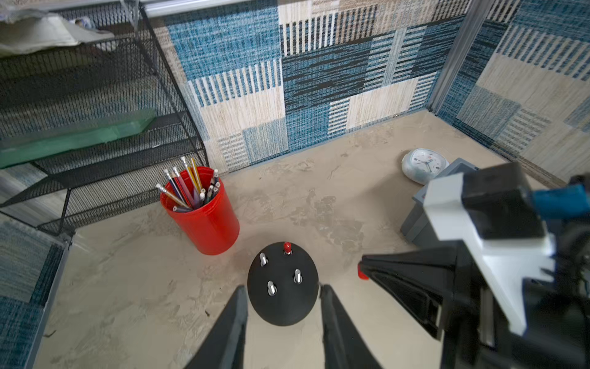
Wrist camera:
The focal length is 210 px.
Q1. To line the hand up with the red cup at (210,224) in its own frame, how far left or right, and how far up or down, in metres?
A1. Move 0.137 m to the left and 0.150 m down.

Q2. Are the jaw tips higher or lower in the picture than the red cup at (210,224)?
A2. In the picture, the jaw tips appear lower than the red cup at (210,224).

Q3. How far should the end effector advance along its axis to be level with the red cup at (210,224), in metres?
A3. 0.237 m ahead.

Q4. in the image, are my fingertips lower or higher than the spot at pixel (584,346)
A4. In the image, the fingertips appear higher than the spot at pixel (584,346).

